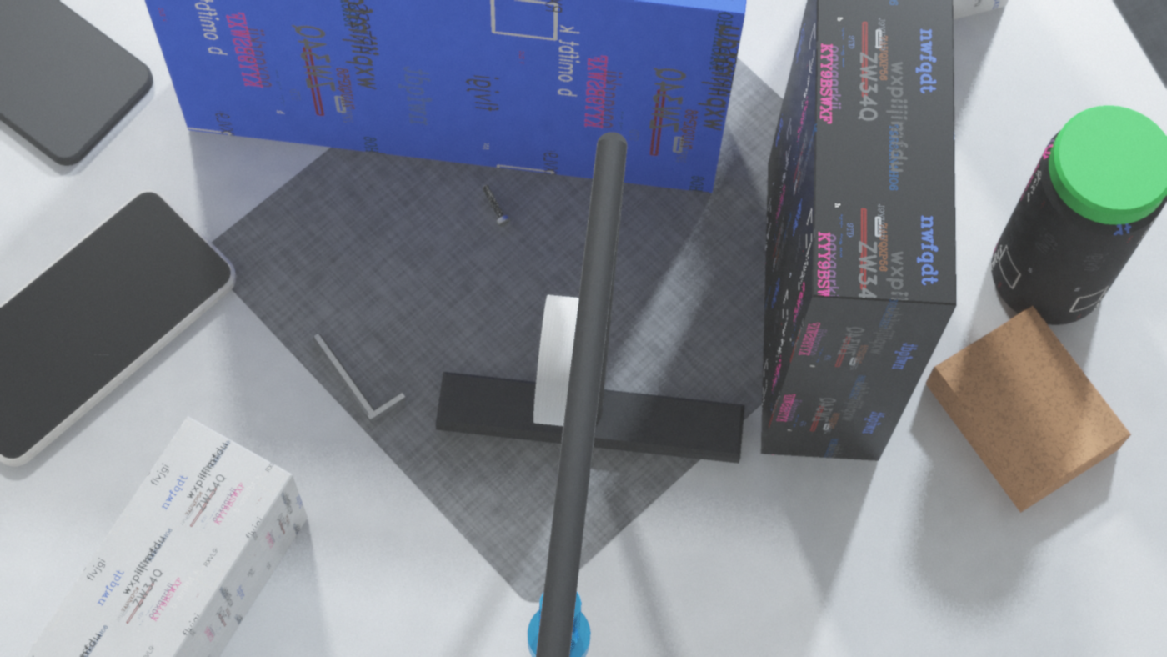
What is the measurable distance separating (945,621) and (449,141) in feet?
1.201

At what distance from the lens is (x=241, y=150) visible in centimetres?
115.2

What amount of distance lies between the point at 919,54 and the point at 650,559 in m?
0.301

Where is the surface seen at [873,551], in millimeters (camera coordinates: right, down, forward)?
(150, 116, 1075)

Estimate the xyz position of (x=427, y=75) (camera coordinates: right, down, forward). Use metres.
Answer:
(-0.080, -0.129, 1.060)

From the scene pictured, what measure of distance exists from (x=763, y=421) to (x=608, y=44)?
217 mm

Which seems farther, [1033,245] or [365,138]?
[365,138]

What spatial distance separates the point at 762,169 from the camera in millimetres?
1154

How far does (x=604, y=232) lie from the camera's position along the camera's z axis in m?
0.777

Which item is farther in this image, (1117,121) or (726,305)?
(726,305)

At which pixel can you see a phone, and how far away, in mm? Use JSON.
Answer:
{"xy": [100, 318], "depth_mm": 1103}

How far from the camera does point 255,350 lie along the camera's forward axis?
1108 millimetres

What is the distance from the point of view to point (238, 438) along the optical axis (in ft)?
3.575

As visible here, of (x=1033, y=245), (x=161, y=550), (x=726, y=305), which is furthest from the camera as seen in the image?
(x=726, y=305)

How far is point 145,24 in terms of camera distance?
117.9 centimetres

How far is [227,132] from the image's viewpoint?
1.150 metres

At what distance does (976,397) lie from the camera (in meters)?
1.080

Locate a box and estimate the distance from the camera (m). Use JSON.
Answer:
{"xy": [1027, 408], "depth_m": 1.078}

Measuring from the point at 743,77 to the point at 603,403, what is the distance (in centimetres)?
21.7
